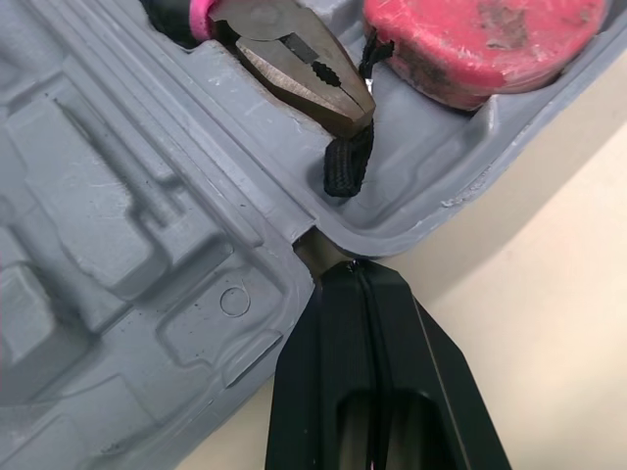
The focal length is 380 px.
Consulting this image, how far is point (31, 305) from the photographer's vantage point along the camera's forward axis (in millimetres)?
92

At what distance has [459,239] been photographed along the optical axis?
0.111 metres

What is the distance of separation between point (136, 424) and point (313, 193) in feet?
0.228

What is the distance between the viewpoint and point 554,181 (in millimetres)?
116

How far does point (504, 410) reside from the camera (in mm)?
101

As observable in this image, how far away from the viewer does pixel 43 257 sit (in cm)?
10.7

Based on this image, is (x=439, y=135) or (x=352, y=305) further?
(x=439, y=135)

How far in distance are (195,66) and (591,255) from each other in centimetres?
13.0

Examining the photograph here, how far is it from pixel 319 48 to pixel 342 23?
2.4 cm

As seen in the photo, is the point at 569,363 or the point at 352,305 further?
the point at 569,363

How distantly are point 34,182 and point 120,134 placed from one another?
2.6cm

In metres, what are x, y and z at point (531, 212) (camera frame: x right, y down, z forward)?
(0.065, -0.006, 0.115)

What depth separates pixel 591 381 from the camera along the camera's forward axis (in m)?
0.103

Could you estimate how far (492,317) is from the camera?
0.356ft

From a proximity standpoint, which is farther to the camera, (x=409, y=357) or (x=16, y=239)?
(x=16, y=239)

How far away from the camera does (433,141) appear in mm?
118

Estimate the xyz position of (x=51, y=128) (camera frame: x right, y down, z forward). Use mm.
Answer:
(-76, -30, 110)

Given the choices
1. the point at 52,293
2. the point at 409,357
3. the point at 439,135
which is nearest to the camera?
the point at 409,357

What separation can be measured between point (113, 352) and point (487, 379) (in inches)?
3.88

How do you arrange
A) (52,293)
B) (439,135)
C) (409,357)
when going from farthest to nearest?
1. (439,135)
2. (52,293)
3. (409,357)

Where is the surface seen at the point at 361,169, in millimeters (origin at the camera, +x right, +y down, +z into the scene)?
(12, -17, 104)

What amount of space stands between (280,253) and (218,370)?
3.1 cm

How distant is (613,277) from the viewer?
0.369 ft
